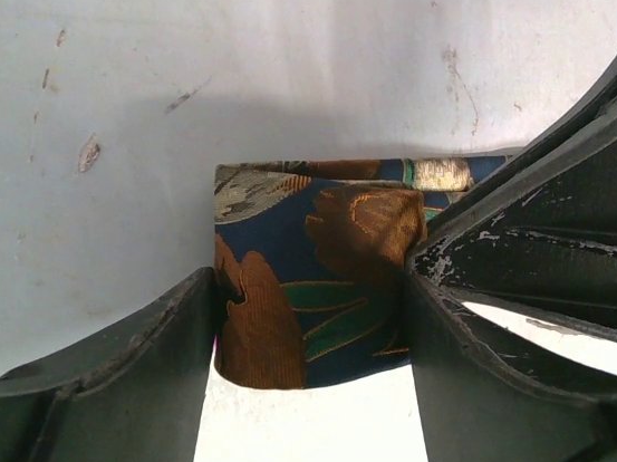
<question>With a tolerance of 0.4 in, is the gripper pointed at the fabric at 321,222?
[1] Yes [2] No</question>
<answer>2</answer>
